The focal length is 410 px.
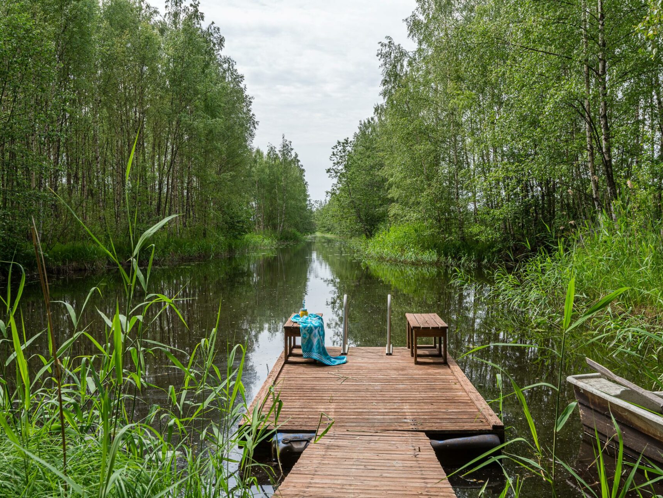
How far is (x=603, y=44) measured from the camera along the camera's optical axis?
9.68 metres

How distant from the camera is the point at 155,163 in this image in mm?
27973

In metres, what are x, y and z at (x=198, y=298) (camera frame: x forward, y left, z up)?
(11.54, 3.71, -1.37)

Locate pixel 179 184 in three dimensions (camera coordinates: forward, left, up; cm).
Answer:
(2627, 967, 410)

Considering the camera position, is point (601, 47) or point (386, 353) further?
point (601, 47)

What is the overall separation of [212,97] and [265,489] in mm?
23773

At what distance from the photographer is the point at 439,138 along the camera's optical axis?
20.1 metres

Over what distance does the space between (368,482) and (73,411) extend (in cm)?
235

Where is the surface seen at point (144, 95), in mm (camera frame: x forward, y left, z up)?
(21805, 9845, 8062)

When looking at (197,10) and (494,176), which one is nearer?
(494,176)

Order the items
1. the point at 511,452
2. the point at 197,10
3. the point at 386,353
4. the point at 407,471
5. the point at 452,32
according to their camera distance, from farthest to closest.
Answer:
the point at 197,10
the point at 452,32
the point at 386,353
the point at 511,452
the point at 407,471

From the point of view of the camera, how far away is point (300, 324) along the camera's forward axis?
577 cm

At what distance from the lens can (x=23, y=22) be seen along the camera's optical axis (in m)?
11.2

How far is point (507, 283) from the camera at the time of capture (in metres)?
10.5

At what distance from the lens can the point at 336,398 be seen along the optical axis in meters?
4.58

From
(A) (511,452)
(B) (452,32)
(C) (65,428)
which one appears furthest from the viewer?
(B) (452,32)

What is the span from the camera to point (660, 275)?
6269mm

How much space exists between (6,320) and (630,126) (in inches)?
627

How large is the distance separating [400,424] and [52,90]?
668 inches

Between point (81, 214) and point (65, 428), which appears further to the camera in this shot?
point (81, 214)

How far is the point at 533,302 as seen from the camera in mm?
8999

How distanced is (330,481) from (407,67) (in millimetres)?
25454

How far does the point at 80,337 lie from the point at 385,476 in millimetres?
6553
